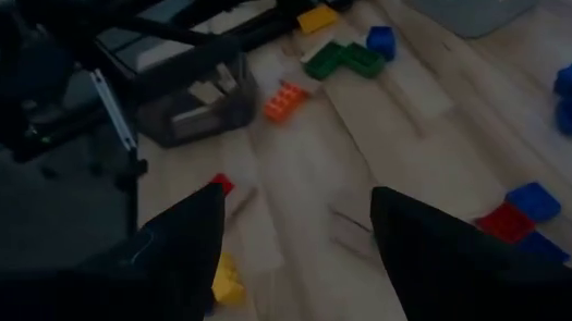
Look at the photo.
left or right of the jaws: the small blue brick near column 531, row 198 right
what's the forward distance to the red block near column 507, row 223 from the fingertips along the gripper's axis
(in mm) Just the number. 185
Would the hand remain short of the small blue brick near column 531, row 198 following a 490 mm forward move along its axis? No
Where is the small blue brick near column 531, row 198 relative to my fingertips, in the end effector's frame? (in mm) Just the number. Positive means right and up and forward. (242, -119, 199)
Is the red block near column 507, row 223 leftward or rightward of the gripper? right
